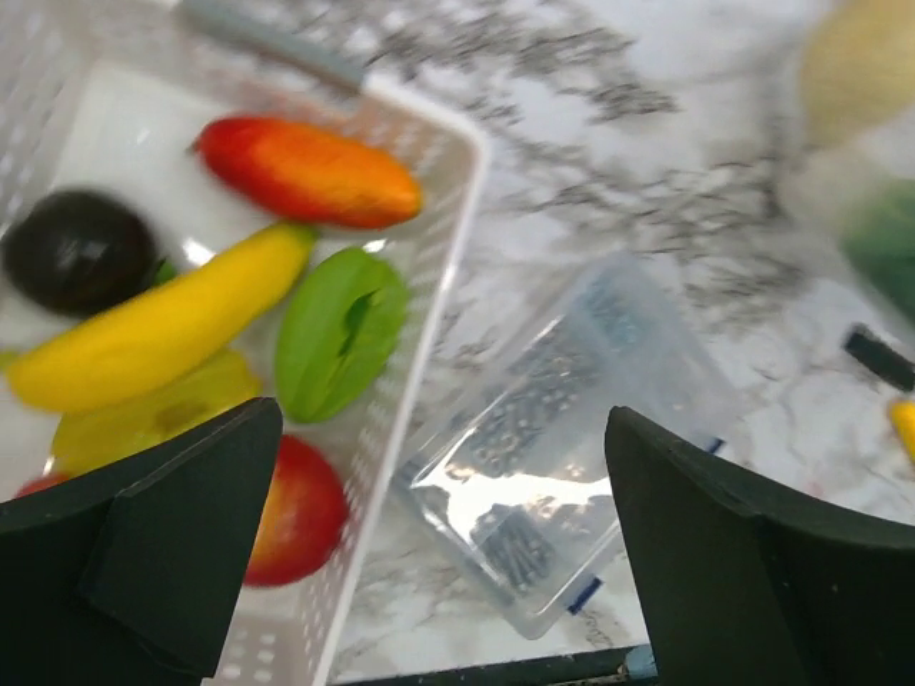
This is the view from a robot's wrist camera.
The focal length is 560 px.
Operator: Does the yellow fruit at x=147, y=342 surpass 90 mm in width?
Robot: no
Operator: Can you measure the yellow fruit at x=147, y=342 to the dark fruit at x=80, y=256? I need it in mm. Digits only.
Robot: 49
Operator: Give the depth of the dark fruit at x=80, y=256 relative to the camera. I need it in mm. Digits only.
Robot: 238
